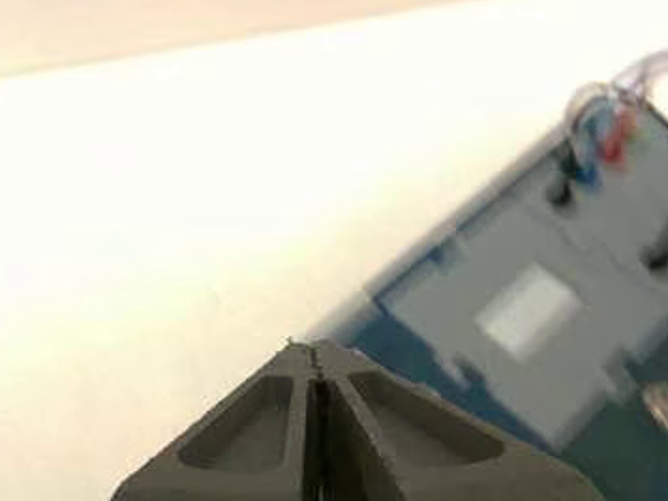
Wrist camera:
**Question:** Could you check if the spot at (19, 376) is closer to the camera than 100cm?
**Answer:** yes

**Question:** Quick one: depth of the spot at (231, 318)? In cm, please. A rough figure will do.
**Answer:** 46cm

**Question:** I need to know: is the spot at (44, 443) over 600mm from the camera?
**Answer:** no

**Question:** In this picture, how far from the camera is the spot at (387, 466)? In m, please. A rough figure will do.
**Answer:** 0.09m

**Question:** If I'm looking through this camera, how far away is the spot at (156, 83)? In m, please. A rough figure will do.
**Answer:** 0.58m

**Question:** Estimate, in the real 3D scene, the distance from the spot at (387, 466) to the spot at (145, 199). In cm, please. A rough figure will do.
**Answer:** 44cm

